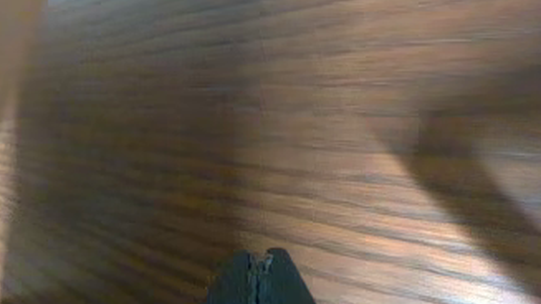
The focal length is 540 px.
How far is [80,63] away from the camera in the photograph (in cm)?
22.4

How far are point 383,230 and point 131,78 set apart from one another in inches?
4.52

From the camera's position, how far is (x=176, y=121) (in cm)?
17.7

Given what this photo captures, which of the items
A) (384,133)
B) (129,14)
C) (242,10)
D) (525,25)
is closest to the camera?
(525,25)

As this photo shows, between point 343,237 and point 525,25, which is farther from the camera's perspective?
point 343,237

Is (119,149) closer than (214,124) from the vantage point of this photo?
No

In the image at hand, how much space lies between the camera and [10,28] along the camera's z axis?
98 millimetres

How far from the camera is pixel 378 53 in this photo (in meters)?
0.123

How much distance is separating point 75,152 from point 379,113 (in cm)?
15.1

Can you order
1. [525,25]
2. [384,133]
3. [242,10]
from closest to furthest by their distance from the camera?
1. [525,25]
2. [384,133]
3. [242,10]

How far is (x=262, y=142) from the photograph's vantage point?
5.90 inches

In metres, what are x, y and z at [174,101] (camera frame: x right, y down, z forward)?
(-0.032, -0.017, 0.178)

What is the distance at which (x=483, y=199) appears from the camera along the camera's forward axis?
10.8cm

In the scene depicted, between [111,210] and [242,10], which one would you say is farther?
[111,210]

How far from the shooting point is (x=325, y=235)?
13.5 centimetres

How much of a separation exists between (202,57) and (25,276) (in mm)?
164

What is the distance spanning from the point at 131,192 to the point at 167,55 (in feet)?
0.174

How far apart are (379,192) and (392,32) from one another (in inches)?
1.43

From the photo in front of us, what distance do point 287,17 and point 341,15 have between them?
1.8 centimetres

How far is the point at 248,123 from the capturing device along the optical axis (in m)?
0.153

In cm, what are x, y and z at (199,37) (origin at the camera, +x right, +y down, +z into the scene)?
(-2.3, -3.7, 16.8)

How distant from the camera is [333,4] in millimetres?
131

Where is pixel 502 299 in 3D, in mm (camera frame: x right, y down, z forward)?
(44, 28, 106)
